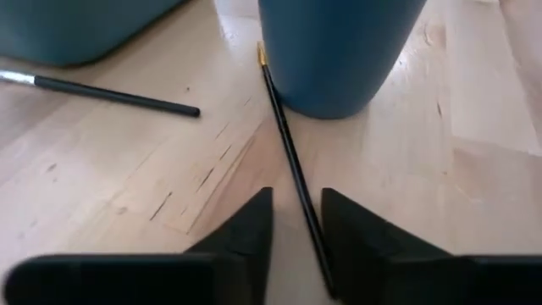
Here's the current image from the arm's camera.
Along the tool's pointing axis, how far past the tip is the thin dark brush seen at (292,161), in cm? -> 1.0 cm.
